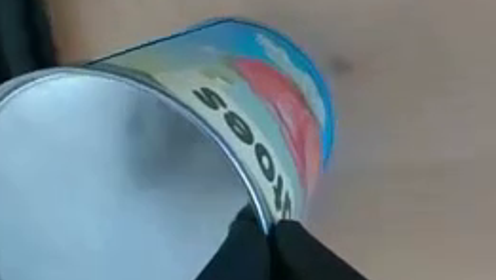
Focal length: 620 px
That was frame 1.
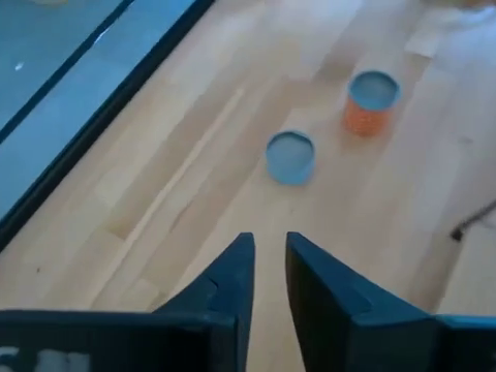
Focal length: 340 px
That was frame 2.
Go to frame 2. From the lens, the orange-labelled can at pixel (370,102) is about 43.5 cm away.
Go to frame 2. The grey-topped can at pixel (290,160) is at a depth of 44.0 cm.
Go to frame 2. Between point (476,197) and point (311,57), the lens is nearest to point (476,197).
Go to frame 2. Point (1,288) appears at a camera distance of 42.6 cm.
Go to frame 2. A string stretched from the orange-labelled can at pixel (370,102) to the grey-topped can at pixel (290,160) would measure 12.5 cm.
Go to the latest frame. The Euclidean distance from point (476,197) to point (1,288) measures 62.1 cm.
